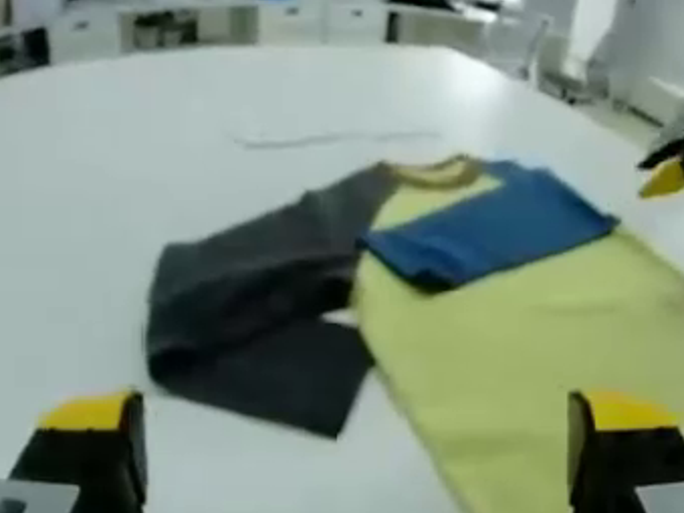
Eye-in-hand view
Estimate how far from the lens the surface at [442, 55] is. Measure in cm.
That's 109.4cm.

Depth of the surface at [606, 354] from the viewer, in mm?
That's 284mm.

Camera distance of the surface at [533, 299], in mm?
It's roughly 332mm from the lens.

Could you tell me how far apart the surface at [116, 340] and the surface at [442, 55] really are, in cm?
Roughly 113.0cm.

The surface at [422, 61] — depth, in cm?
I'd say 98.9cm.

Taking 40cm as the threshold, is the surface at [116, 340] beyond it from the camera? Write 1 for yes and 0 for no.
0

